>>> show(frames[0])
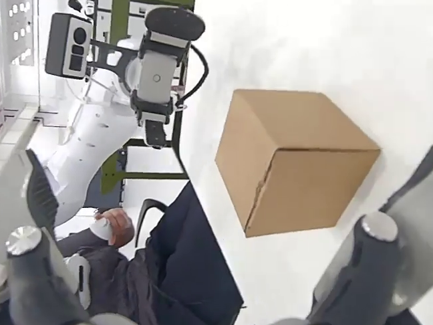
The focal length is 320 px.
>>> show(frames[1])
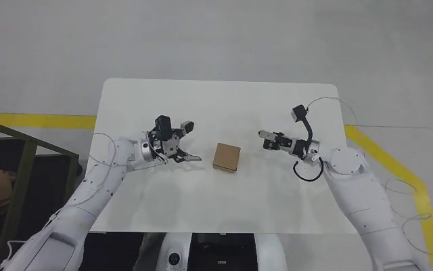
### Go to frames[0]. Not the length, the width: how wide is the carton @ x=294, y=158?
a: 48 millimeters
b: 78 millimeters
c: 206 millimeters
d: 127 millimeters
d

